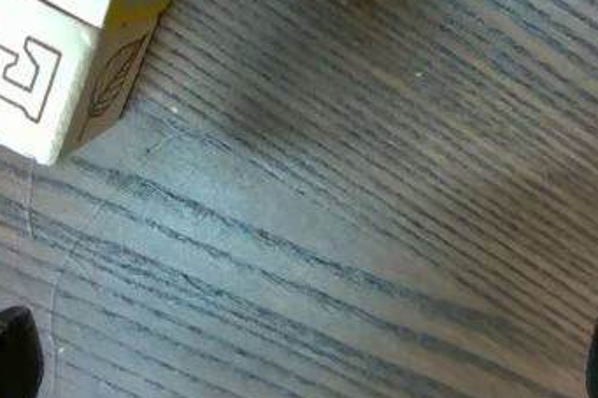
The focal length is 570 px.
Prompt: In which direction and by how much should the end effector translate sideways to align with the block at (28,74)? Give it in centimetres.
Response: Something like 5.1 cm left.

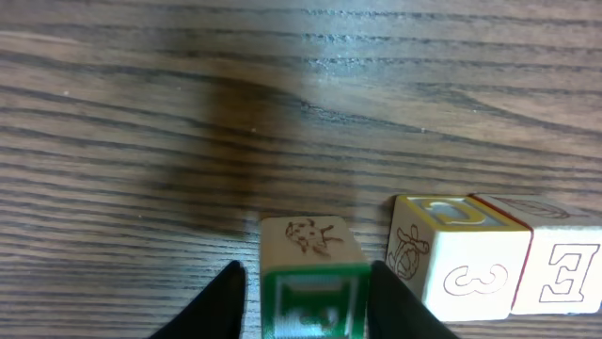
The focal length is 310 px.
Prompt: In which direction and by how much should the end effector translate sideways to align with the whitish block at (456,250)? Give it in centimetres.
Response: Something like 4.4 cm right.

